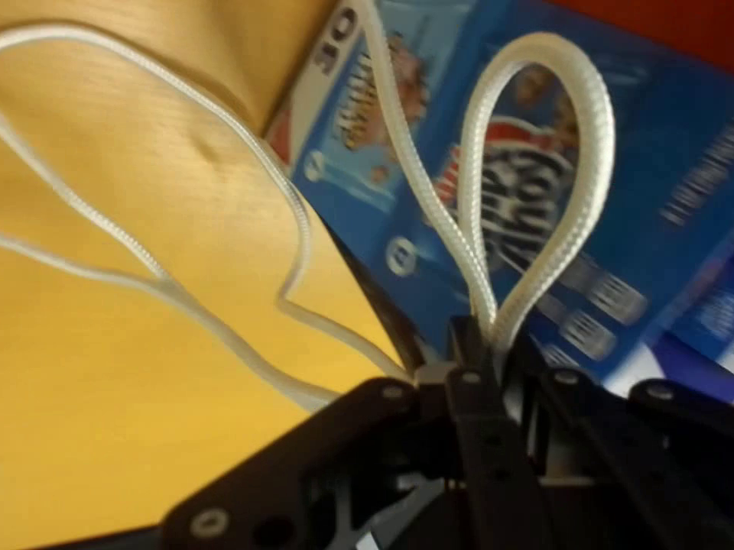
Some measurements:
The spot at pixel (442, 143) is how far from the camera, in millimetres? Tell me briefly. Looking through the camera, the spot at pixel (442, 143) is about 215 millimeters away.
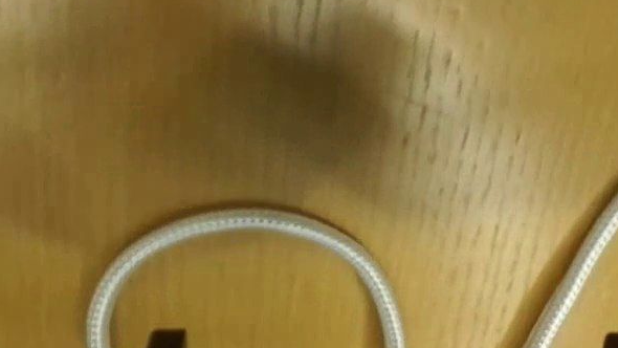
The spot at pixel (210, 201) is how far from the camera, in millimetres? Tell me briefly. Looking through the camera, the spot at pixel (210, 201) is about 204 millimeters away.
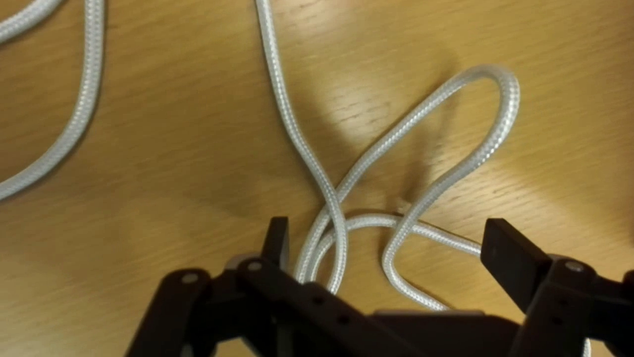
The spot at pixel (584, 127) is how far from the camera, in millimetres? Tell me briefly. Looking through the camera, the spot at pixel (584, 127) is about 190 millimeters away.
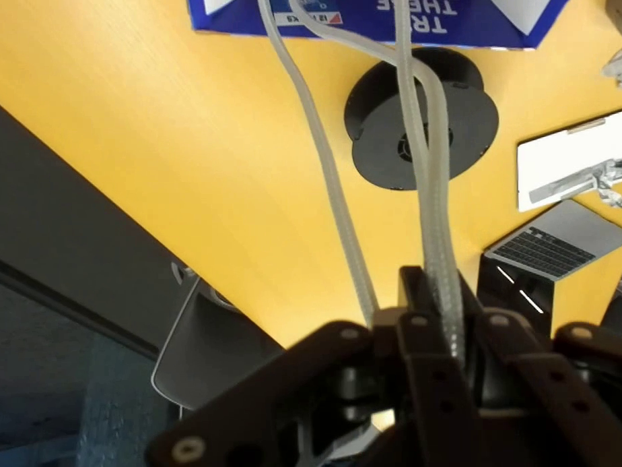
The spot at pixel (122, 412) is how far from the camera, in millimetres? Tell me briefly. Looking through the camera, the spot at pixel (122, 412) is about 3078 millimeters away.
